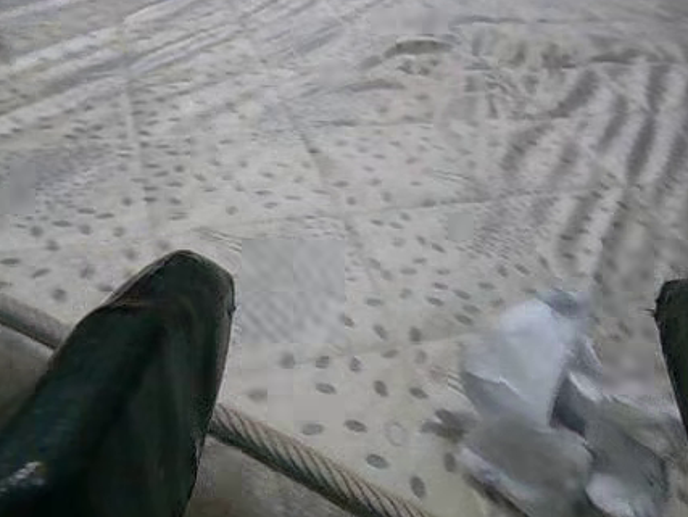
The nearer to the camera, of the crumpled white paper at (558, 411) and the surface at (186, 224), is the crumpled white paper at (558, 411).
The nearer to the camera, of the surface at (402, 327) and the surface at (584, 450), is the surface at (584, 450).
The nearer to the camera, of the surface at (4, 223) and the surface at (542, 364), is the surface at (542, 364).
